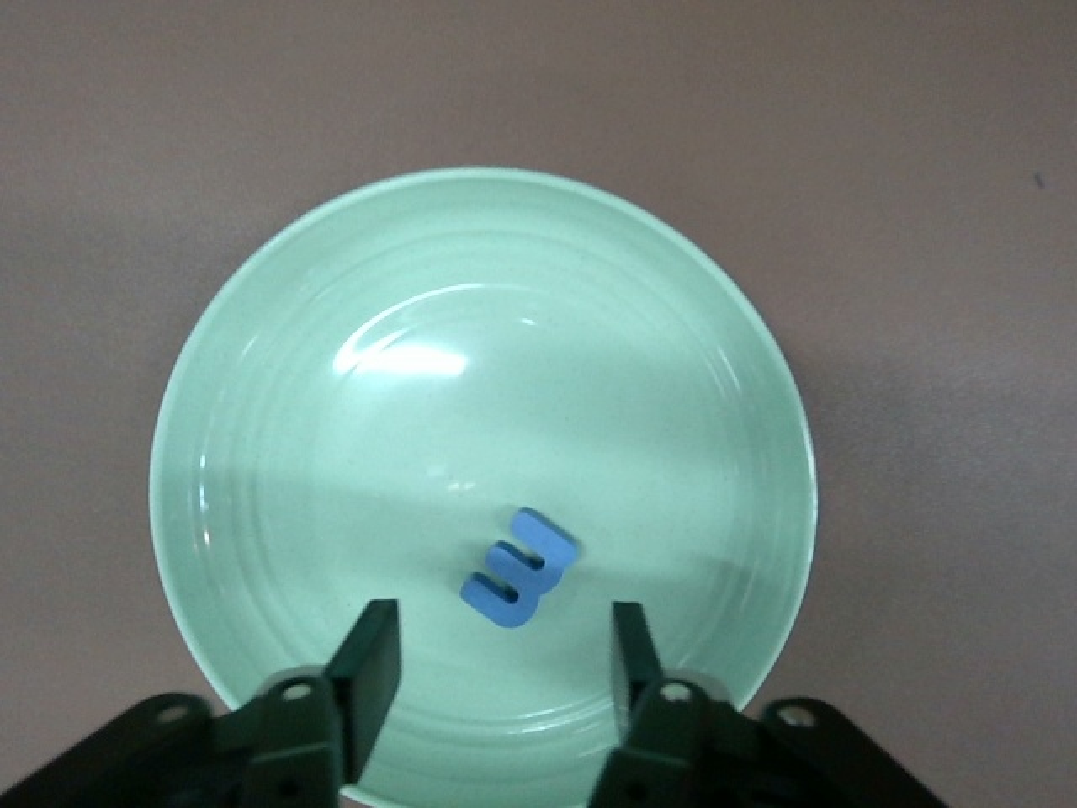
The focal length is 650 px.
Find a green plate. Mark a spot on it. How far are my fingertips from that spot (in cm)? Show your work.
Where the fingertips would meet: pixel (502, 658), depth ≈ 16.4 cm
Green plate: pixel (461, 345), depth ≈ 21.2 cm
Forward = object depth - fingertip depth = 21.2 - 16.4 = 4.8 cm
Right of the fingertips ≈ -1.6 cm
Down from the fingertips ≈ -8.3 cm
Total distance = sqrt(forward^2 + right^2 + down^2) = sqrt(4.8^2 + (-1.6)^2 + (-8.3)^2) = 9.7 cm
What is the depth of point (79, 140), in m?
0.213
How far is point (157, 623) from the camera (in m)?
0.225
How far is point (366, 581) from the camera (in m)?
0.218
